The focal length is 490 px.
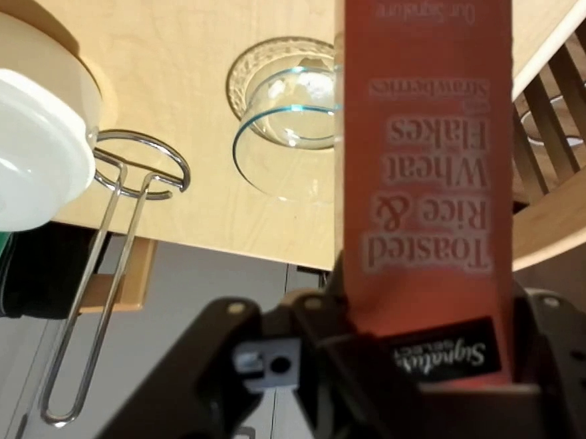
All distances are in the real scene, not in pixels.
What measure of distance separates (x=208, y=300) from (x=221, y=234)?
1.521m

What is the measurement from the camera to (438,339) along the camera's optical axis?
0.123 m

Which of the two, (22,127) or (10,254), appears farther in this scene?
(10,254)

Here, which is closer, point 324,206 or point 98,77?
point 98,77

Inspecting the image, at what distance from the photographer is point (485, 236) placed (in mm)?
125

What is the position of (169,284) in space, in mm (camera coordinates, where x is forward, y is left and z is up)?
(2234, 552, -295)

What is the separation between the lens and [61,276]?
81.9cm

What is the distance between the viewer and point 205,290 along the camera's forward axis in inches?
88.93

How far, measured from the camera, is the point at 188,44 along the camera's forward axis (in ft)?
1.564

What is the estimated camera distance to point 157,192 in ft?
2.277

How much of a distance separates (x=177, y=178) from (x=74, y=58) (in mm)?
202

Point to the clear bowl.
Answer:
(281, 127)

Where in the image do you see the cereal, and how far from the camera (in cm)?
(429, 144), 12.6 cm

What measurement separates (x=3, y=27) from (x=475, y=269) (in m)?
0.481

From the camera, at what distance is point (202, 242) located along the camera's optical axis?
809 millimetres

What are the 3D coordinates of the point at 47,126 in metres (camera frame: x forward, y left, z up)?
(0.447, 0.217, 0.083)

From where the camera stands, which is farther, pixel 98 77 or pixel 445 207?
pixel 98 77

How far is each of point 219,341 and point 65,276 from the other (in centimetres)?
79.6

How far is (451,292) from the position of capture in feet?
0.406
